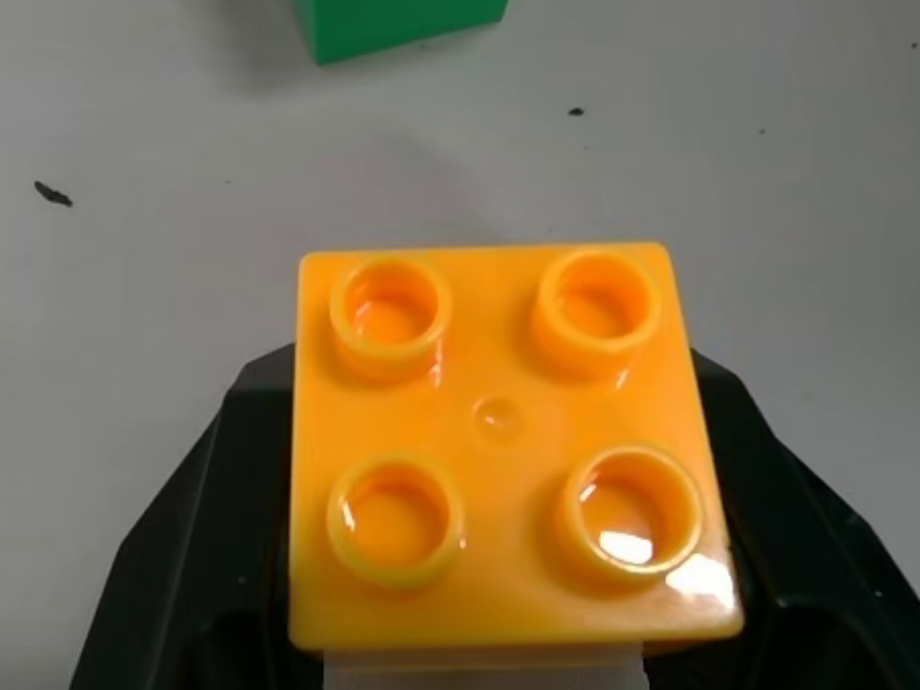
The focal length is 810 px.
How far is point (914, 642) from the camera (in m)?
0.06
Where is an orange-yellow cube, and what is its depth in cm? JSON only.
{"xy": [503, 499], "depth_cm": 6.4}
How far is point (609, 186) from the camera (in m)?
0.12
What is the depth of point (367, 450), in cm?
6.6
